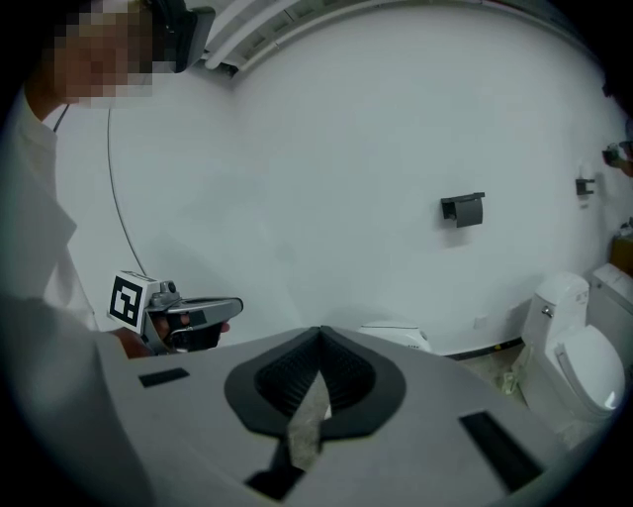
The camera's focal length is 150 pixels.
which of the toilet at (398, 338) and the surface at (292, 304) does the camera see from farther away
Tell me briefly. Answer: The surface at (292, 304).
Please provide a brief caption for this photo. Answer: Gripper view of a white-walled bathroom
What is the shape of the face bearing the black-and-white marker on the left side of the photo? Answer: The face bearing the marker is approximately square.
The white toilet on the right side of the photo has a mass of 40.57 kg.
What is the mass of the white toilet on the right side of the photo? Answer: 40.57 kg
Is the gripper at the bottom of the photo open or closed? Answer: It appears closed.
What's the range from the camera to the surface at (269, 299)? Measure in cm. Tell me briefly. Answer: Around 90.6 centimeters.
